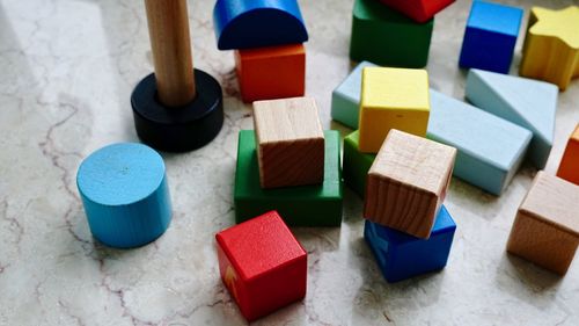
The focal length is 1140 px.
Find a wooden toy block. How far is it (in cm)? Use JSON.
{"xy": [408, 183], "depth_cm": 44.9}
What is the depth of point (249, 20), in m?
0.529
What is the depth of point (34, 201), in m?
0.511
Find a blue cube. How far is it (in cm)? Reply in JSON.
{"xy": [410, 248], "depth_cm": 46.8}
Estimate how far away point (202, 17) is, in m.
0.613
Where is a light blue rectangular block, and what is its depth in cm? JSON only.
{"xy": [478, 142], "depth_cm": 51.5}
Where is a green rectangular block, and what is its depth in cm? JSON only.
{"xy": [290, 196], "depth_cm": 49.0}
